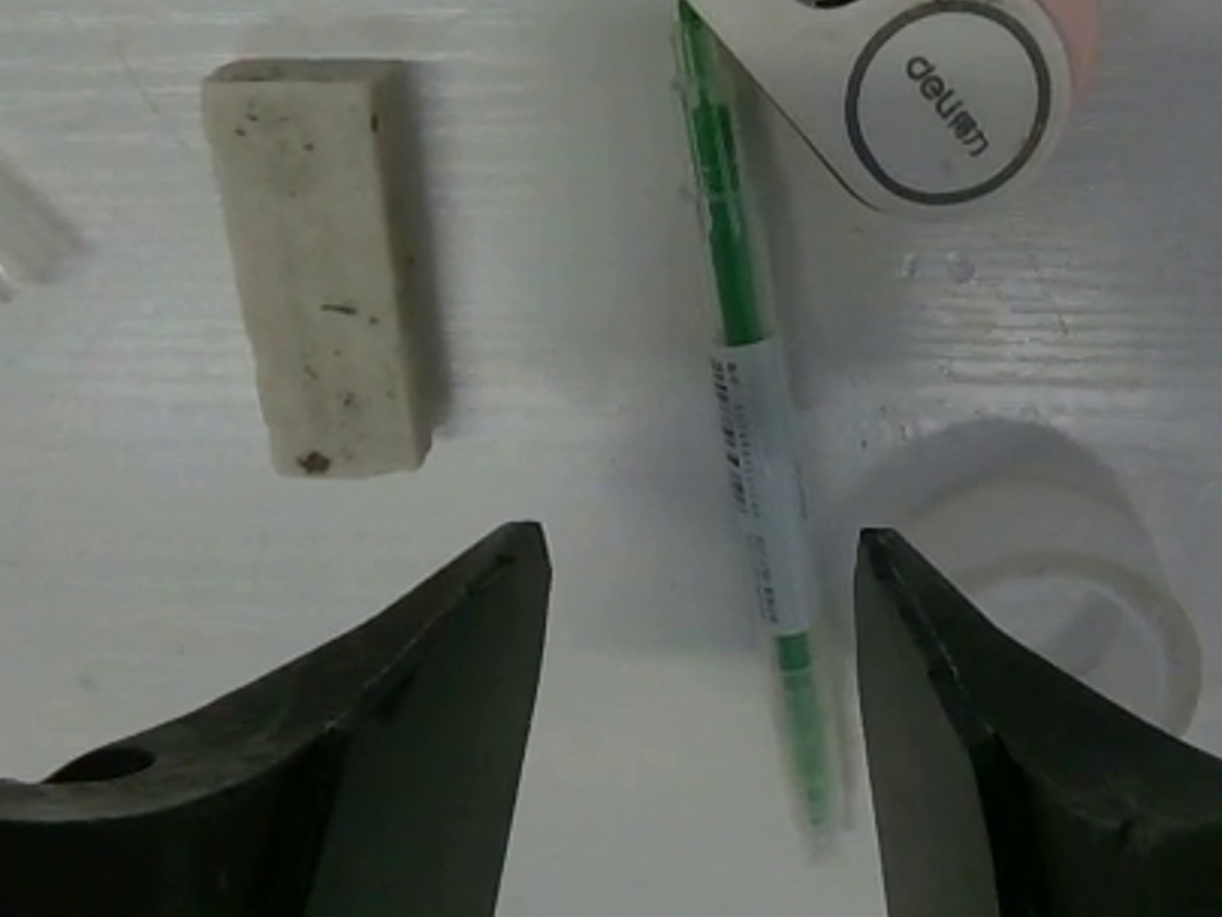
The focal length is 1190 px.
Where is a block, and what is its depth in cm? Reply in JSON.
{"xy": [309, 137], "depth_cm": 13.8}
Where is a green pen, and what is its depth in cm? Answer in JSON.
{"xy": [752, 378], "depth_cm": 16.0}
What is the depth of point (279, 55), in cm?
14.4
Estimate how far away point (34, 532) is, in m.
0.178
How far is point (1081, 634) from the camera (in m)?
0.177
